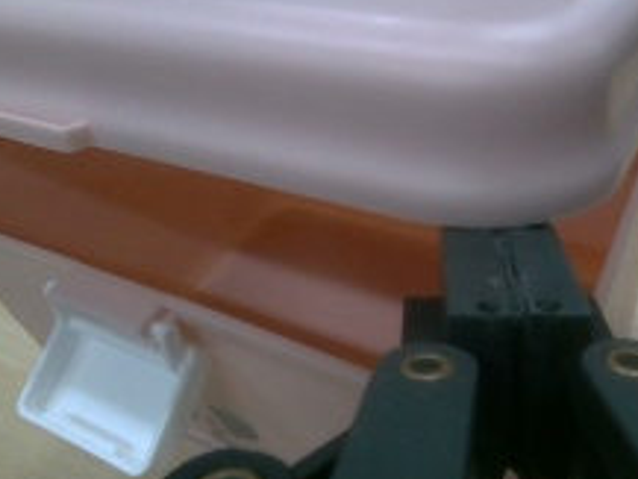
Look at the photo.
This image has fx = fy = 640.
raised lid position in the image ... (x=257, y=42)
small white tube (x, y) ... small white tube not found
